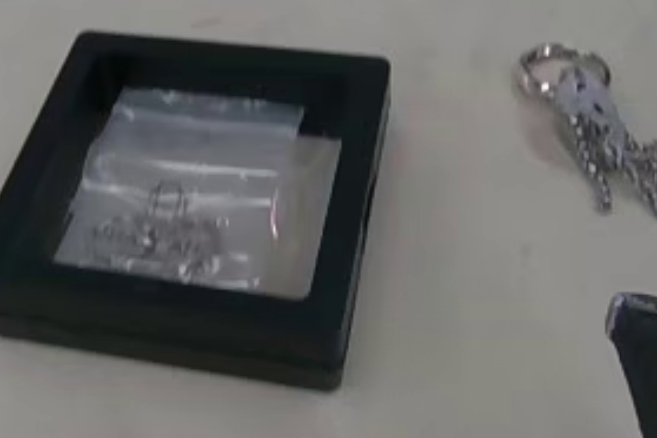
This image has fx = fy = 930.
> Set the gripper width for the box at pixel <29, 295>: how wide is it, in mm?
Approximately 69 millimeters
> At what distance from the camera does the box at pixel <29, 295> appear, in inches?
Approximately 6.5 inches
